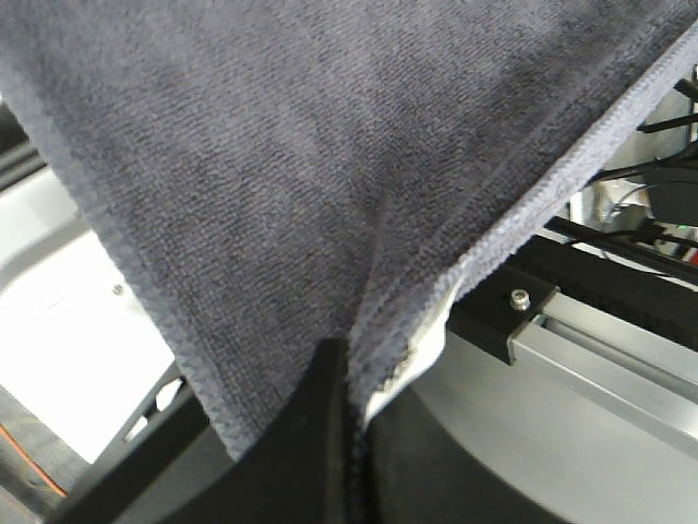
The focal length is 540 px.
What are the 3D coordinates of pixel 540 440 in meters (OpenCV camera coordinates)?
(0.133, 0.139, 0.374)

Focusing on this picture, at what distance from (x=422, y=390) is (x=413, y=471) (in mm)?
370

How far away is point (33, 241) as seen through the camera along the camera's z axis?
1.310 feet

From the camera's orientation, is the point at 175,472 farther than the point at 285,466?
Yes

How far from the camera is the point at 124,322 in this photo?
460 millimetres

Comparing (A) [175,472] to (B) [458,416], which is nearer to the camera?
(A) [175,472]

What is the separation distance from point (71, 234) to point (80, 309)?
63 millimetres

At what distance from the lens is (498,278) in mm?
314

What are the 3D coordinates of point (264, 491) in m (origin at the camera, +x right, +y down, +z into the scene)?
(-0.010, 0.030, 0.065)

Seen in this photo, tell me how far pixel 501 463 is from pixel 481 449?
16 mm

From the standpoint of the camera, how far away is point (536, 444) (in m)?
0.37

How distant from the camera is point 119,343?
46.5cm

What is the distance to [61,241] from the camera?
41.0cm

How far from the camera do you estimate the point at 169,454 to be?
28.2cm

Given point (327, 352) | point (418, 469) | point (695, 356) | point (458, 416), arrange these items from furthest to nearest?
point (458, 416) > point (695, 356) > point (327, 352) > point (418, 469)

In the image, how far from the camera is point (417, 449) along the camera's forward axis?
76mm

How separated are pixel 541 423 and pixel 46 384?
388mm
